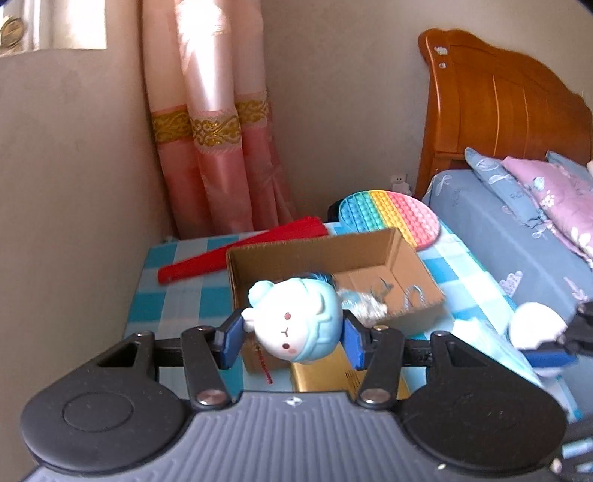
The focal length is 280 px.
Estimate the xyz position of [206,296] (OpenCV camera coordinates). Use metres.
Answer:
(-0.126, 0.076, 0.369)

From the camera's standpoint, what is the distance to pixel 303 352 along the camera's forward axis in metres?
0.13

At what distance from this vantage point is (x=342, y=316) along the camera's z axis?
5.26 inches

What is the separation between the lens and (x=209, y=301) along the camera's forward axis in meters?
0.36

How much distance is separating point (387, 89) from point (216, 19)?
2.886ft

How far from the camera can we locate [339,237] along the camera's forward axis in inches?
13.97

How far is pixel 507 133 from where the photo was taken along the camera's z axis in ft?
3.14

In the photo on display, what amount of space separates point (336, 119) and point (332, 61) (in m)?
0.24

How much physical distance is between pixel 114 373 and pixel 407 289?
0.35 meters

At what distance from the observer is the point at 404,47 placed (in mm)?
869

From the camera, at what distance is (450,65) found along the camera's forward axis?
82.9cm

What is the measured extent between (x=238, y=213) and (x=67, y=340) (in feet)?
1.29

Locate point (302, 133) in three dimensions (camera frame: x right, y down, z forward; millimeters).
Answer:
(25, -430, 1056)

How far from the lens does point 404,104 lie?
1023 mm

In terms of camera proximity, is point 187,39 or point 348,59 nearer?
point 187,39

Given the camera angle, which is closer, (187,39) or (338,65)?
(187,39)

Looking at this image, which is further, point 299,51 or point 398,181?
point 398,181
